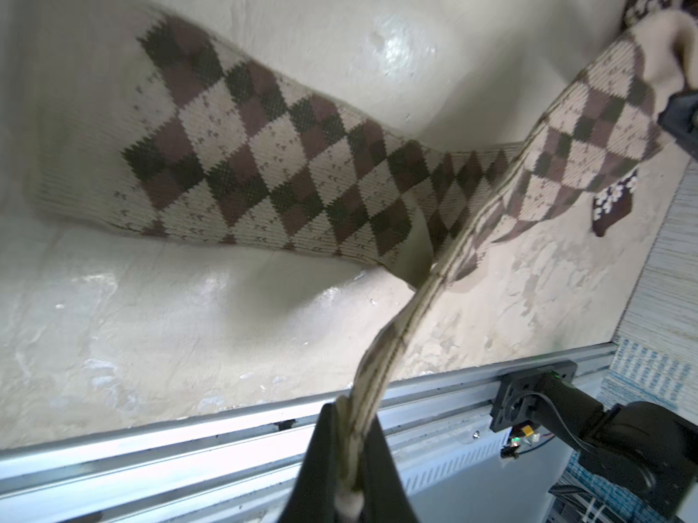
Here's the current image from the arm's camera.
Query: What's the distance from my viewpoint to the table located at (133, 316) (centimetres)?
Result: About 13.4 cm.
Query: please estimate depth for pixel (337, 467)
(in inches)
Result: 3.0 in or so.
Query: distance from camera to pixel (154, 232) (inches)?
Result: About 5.0 in from the camera.
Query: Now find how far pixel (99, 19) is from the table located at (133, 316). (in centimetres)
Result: Straight line: 10.7 cm.
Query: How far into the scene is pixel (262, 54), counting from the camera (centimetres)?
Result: It's 12.7 cm away.
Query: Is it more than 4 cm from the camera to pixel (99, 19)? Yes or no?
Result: Yes
